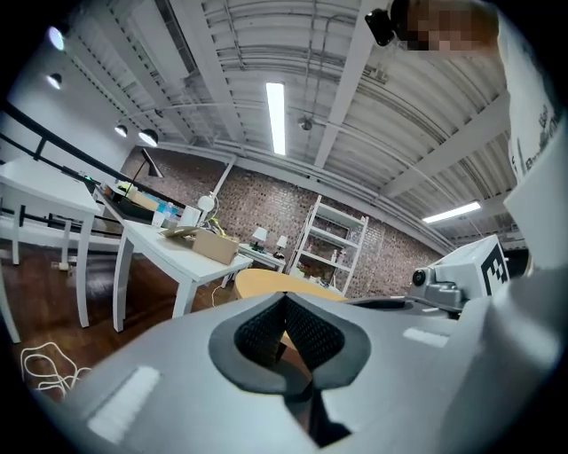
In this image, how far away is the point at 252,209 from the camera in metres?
2.752

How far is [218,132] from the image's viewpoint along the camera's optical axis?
252.8 centimetres

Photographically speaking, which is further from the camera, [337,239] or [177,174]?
[177,174]

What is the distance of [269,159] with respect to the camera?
8.371 ft

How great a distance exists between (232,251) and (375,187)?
316.3 centimetres

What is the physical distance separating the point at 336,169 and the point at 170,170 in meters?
4.327

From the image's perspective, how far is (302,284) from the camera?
3.351 ft

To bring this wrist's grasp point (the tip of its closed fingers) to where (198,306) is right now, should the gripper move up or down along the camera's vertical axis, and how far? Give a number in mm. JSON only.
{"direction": "down", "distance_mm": 794}

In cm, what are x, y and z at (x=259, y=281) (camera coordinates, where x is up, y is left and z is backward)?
(-30.7, 11.8, -70.2)

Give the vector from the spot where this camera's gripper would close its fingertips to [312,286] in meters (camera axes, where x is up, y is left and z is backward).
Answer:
(-0.465, -0.265, -0.954)

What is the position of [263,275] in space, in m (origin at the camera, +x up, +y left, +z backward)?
(-0.325, 0.117, -0.847)

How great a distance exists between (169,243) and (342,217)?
2327mm

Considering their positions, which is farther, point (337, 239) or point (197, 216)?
point (337, 239)

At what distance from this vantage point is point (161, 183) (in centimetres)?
290.1

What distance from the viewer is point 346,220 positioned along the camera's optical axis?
2.224 meters

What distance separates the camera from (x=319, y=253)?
258.0cm

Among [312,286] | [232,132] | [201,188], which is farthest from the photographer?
[201,188]

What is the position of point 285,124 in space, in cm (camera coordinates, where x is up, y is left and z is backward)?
(127.8, -5.6, -143.2)

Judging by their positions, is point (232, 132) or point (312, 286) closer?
point (312, 286)

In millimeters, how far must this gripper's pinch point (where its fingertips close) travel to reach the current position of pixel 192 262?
538

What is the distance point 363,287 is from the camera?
7.978 ft

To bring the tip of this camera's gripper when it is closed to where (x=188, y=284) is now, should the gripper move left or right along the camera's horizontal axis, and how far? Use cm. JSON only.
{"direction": "left", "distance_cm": 33.8}

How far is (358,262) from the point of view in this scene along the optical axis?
2.517m

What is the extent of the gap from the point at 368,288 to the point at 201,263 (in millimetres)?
3174

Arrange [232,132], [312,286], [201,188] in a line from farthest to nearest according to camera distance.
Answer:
1. [201,188]
2. [232,132]
3. [312,286]

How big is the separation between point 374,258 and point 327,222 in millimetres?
1362

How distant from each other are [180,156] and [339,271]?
5.032m
